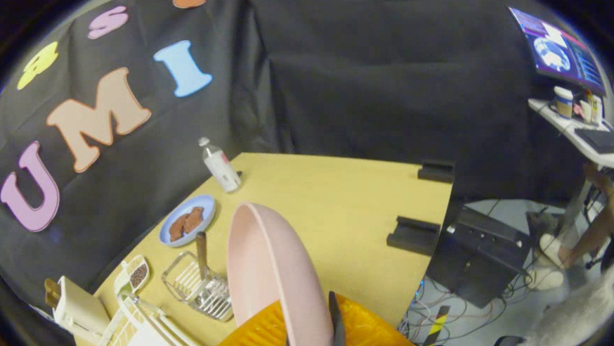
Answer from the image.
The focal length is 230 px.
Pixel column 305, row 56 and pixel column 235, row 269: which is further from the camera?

Pixel column 305, row 56.

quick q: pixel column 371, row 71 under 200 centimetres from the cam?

Yes.

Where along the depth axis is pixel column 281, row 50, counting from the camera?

108.1 centimetres.

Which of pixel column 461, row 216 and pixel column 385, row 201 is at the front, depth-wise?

Pixel column 385, row 201.

